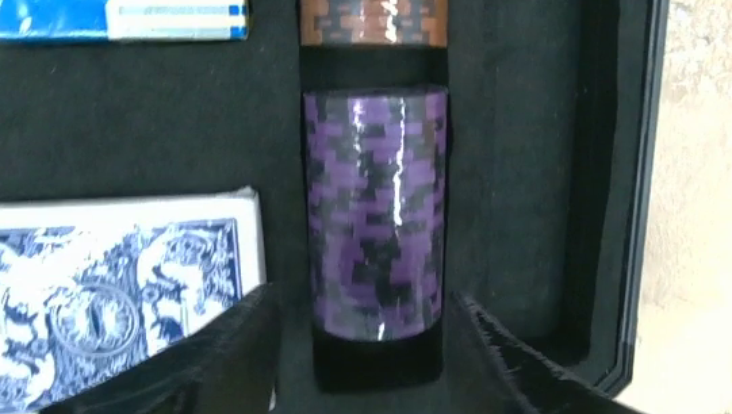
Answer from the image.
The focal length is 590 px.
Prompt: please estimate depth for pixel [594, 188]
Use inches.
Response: Around 7.4 in

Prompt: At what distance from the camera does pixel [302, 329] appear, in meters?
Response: Around 0.178 m

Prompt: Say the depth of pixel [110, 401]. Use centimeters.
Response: Around 7.7 cm

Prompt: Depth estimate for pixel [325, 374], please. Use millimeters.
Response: Around 189 mm

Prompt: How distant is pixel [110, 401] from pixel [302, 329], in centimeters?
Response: Around 10.2 cm

